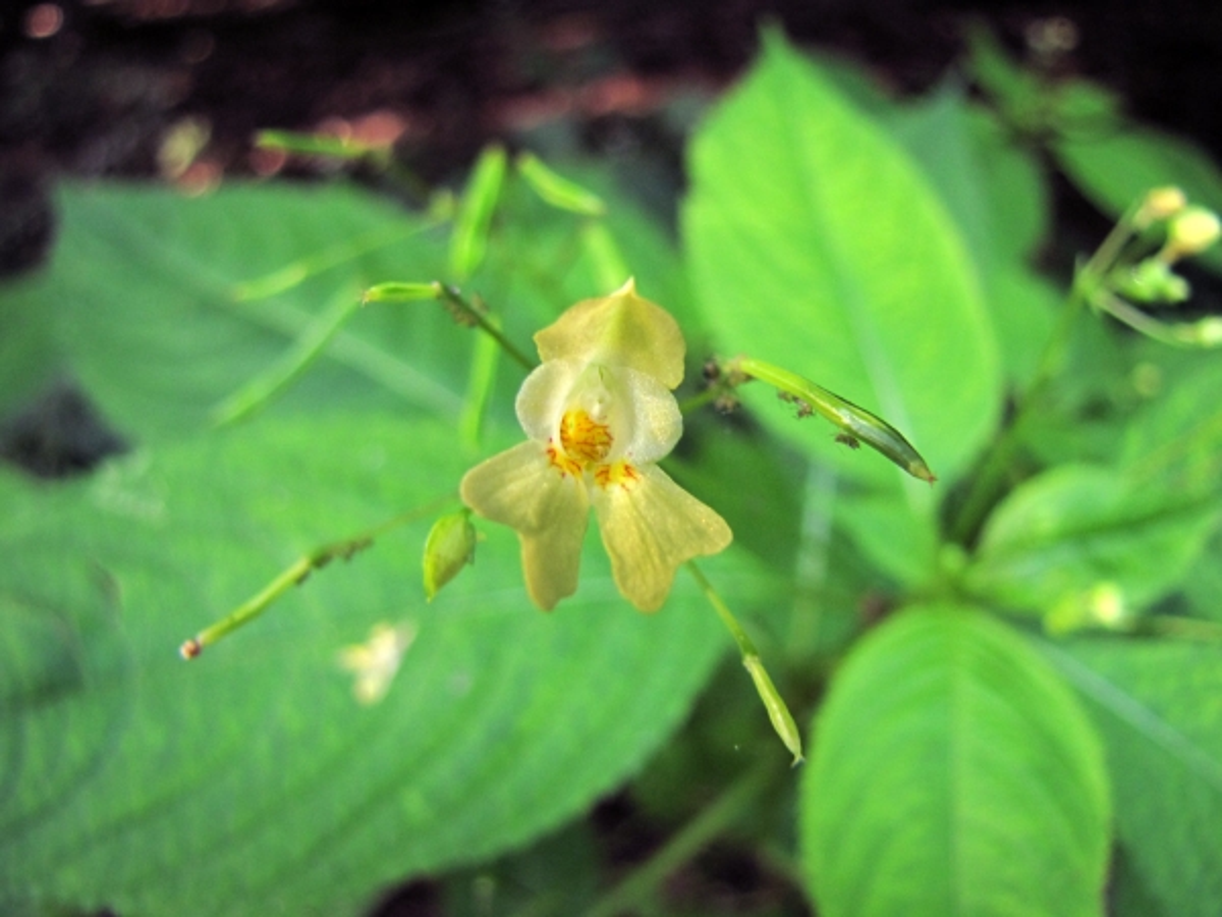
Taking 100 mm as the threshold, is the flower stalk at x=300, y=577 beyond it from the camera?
no
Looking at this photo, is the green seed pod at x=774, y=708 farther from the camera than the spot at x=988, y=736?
no
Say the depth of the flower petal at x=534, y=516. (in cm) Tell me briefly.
From the viewpoint of this photo, the flower petal at x=534, y=516 is 5.5 cm away.
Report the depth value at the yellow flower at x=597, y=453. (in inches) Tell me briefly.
Along the camera's viewing axis, the yellow flower at x=597, y=453 is 2.3 in out.
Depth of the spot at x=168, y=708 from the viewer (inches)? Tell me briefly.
The spot at x=168, y=708 is at a depth of 3.4 in.
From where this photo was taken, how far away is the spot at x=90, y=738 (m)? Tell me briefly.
Relative to the camera, the spot at x=90, y=738 sits at a depth of 0.084 m.
